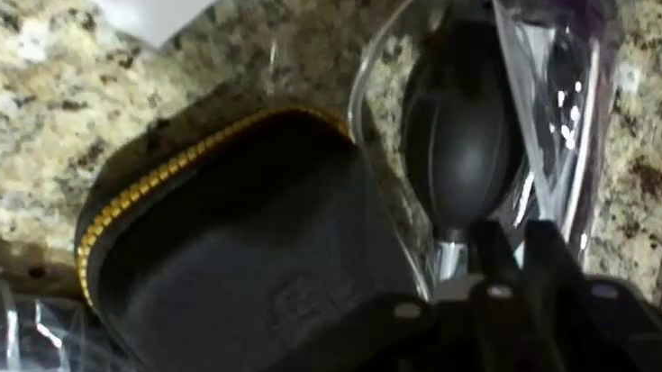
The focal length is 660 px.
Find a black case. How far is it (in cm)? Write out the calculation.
Pixel: (240, 247)
Edge pixels: (106, 326), (373, 182)
Size in pixels = √((373 − 106)² + (326 − 182)²) = 303 px
Physical size ≈ 9.8 cm
Distance = focal length × physical size / size in pixels = 660 × 9.8 / 303 = 21.3 cm
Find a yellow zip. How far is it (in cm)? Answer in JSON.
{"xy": [131, 195], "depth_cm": 19.8}
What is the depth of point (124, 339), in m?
0.20
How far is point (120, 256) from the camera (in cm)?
20.0
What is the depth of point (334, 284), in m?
0.23
